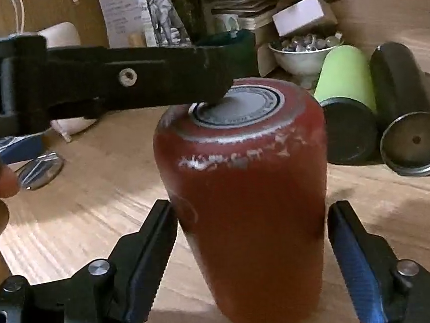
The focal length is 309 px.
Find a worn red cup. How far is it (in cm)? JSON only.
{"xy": [250, 200], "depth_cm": 8.5}
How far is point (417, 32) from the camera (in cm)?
38.2
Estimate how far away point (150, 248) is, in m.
0.09
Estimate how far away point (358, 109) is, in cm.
23.5
